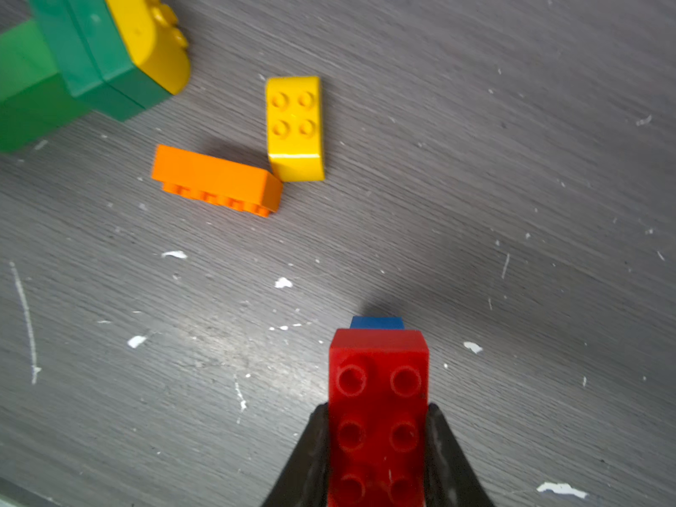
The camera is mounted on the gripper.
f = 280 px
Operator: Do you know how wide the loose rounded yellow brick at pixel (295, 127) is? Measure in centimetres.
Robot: 3.2 cm
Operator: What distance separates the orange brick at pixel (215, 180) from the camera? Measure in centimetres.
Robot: 16.0 cm
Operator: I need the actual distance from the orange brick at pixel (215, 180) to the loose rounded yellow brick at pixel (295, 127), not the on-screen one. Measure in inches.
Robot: 2.1 in
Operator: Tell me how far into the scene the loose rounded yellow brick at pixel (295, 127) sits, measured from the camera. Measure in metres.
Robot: 0.172 m
